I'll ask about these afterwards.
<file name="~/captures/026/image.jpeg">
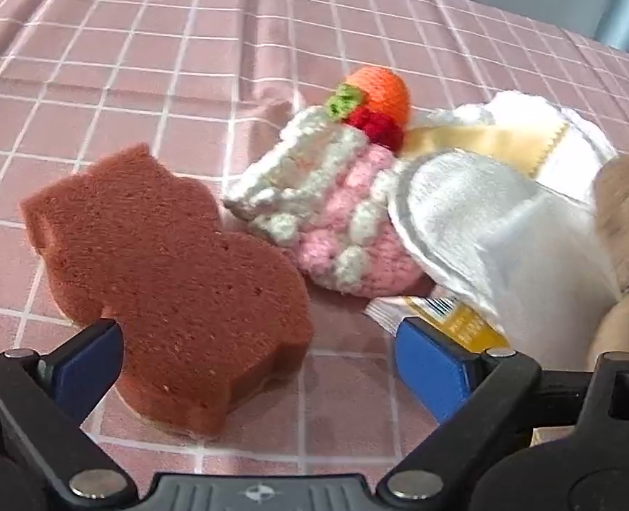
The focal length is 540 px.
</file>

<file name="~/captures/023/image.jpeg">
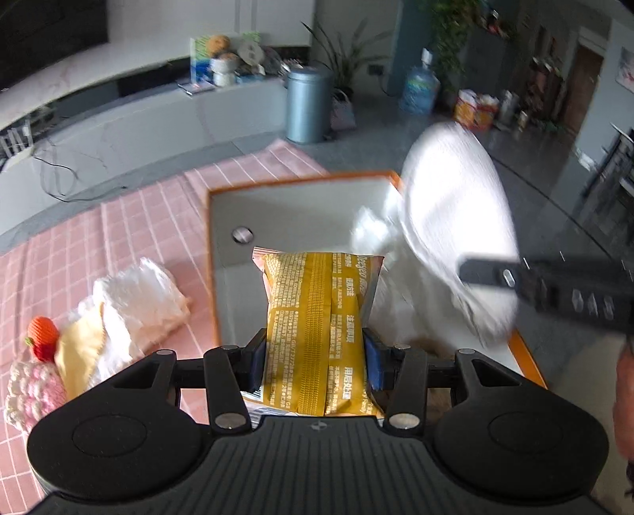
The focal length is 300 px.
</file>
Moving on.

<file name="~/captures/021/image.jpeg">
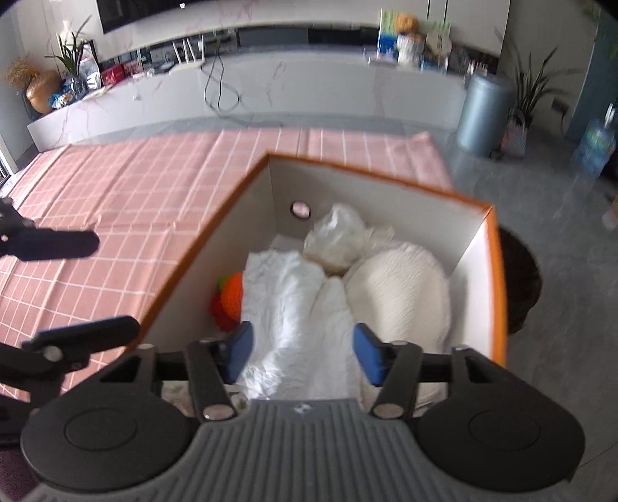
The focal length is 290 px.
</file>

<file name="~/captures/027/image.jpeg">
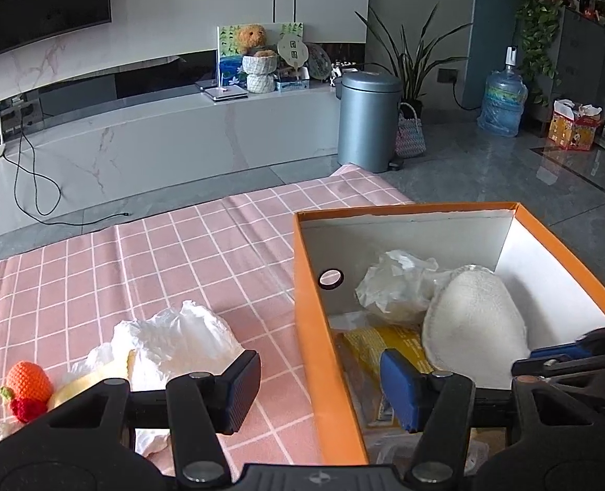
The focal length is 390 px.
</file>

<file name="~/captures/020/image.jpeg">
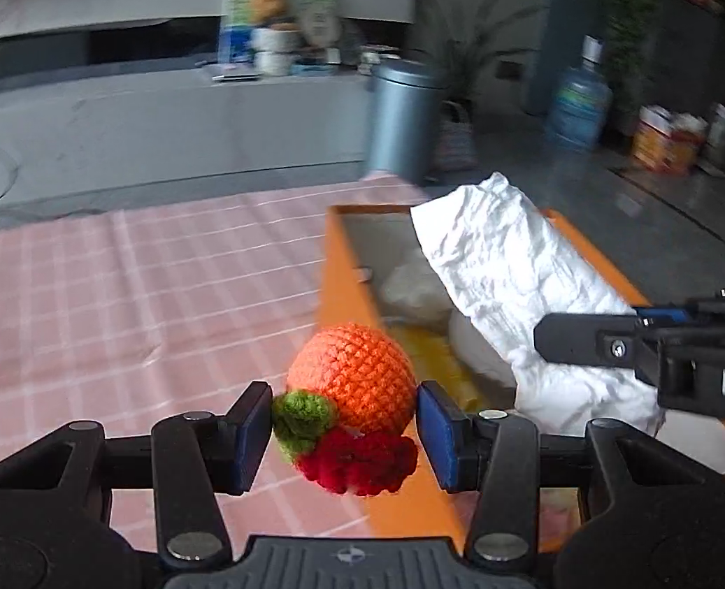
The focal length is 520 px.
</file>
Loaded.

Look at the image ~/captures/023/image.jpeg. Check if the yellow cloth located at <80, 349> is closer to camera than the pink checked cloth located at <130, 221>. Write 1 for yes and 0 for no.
1
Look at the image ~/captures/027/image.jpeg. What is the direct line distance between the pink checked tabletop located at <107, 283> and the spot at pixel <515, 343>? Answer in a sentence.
The pink checked tabletop located at <107, 283> and the spot at pixel <515, 343> are 0.411 meters apart.
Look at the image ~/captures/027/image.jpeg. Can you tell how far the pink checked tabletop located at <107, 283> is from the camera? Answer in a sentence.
From where the picture was taken, the pink checked tabletop located at <107, 283> is about 0.406 meters away.
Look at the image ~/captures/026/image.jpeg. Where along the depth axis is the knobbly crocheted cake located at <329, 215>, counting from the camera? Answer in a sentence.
The knobbly crocheted cake located at <329, 215> is at a depth of 0.235 meters.
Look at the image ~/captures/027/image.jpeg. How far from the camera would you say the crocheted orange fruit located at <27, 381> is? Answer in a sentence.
The range from the camera to the crocheted orange fruit located at <27, 381> is 0.248 meters.
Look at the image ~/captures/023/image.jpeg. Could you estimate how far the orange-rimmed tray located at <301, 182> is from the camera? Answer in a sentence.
The estimated depth of the orange-rimmed tray located at <301, 182> from the camera is 0.302 meters.
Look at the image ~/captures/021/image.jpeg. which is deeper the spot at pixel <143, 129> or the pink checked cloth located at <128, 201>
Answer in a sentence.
Between the spot at pixel <143, 129> and the pink checked cloth located at <128, 201>, the one lying at greater depth is the spot at pixel <143, 129>.
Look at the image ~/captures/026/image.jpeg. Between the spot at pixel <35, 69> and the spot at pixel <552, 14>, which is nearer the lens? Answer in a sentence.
Between the spot at pixel <552, 14> and the spot at pixel <35, 69>, the one that comes first in depth is the spot at pixel <35, 69>.
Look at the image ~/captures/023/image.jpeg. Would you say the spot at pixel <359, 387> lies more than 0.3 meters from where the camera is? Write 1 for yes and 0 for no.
0
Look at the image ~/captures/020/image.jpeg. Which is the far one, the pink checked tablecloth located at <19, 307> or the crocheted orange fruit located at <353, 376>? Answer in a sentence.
Seen from the camera, of the pink checked tablecloth located at <19, 307> and the crocheted orange fruit located at <353, 376> the further one is the pink checked tablecloth.
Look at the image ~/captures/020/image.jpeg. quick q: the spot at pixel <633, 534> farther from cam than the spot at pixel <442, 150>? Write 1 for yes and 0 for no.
0
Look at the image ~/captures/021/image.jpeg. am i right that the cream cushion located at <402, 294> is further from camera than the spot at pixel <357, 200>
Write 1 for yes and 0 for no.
0
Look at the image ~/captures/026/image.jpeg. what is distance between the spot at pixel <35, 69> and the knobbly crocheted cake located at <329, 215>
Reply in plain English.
Straight-line distance, the spot at pixel <35, 69> to the knobbly crocheted cake located at <329, 215>: 0.219 meters.
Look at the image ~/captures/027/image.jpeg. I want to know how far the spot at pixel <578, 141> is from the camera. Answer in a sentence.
Relative to the camera, the spot at pixel <578, 141> sits at a depth of 2.131 meters.
